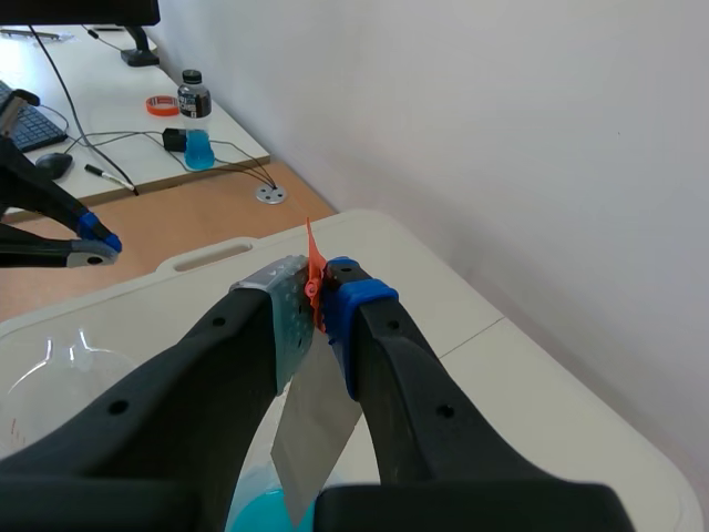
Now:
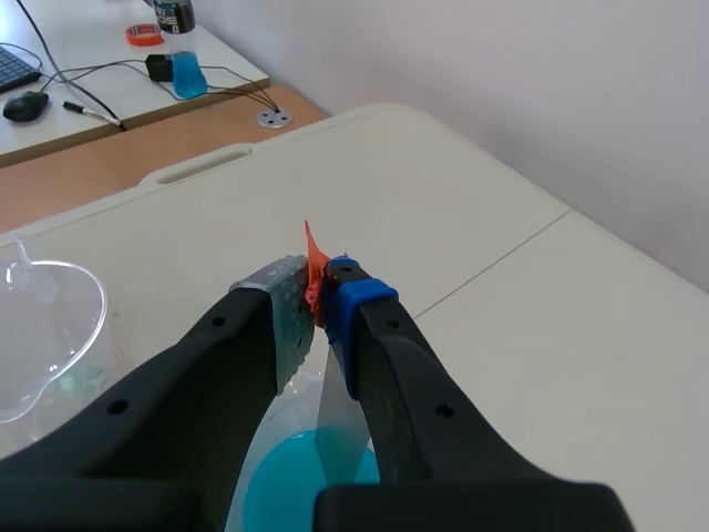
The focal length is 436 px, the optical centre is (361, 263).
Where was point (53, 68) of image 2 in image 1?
[79, 131]
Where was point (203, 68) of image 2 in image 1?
[212, 142]
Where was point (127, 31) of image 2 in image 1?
[148, 101]
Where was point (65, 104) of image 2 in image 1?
[87, 167]
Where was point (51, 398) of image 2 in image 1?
hidden
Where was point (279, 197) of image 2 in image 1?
hidden
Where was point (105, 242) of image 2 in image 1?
[131, 320]
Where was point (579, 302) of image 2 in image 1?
[499, 396]
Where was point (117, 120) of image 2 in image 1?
[132, 185]
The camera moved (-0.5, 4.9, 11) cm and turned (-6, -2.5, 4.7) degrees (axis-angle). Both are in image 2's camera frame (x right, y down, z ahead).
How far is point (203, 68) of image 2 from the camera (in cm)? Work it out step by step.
In image 1: (212, 142)
Lens distortion: small
With the camera's turn undone = (212, 142) rotated by (6, 2.5, -4.7) degrees = (217, 106)
Shift in y = 106 - 68 = 38 px
Pixels from centre = 106 - 263 = -157 px
Depth = (focal length * move down - pixels from centre * move ahead) / shift = (436 * 4.9 - (-157) * 11) / 38 = (2136.4 - (-1727)) / 38 = 3863.4 / 38 = 101.7 cm
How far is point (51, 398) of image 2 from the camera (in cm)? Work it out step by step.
In image 1: hidden, so can't triangulate
Estimated depth: about 20.6 cm
